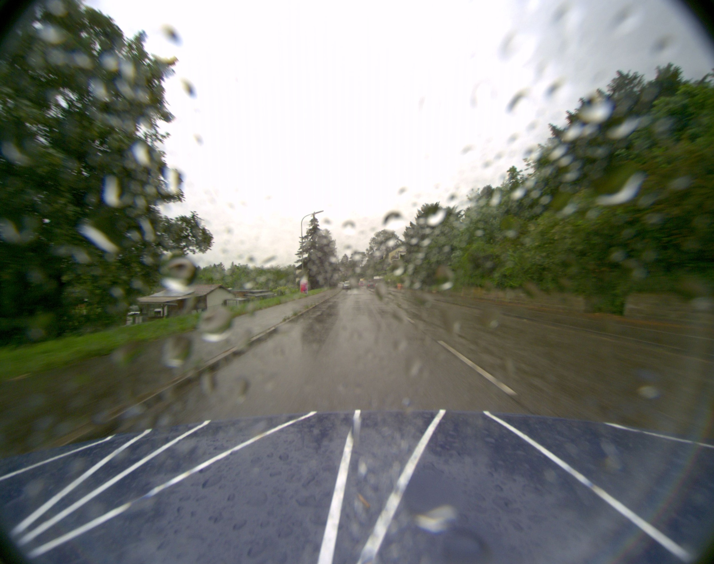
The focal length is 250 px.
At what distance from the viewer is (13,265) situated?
5.97m

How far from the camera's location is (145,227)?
27.8 ft

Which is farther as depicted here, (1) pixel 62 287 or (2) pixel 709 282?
(1) pixel 62 287

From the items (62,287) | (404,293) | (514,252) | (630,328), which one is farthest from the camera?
(404,293)

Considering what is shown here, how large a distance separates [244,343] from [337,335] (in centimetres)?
272

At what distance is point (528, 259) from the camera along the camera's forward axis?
12733 millimetres

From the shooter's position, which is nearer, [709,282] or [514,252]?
[709,282]

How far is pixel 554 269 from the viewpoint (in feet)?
37.3

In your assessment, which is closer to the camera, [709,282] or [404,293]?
[709,282]

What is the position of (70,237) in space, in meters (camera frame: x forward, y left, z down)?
(6.45, 7.41, -1.23)

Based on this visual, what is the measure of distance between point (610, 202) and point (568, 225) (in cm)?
143

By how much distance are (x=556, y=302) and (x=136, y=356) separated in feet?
51.1

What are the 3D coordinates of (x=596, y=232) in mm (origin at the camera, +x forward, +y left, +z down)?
(9123, -8663, -1907)

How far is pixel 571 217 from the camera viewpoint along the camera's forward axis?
10.9 m

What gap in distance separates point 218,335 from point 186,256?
7208 millimetres

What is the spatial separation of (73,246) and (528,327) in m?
13.7

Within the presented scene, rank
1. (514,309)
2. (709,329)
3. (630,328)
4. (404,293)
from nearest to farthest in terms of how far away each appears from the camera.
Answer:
1. (709,329)
2. (630,328)
3. (514,309)
4. (404,293)

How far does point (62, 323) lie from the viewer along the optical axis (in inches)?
312

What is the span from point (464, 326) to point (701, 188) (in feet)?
21.4

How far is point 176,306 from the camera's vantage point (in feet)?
62.8

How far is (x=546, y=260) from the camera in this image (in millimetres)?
11871

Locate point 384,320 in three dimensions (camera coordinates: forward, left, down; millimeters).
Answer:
(10623, -1112, 1508)

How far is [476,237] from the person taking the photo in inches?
843
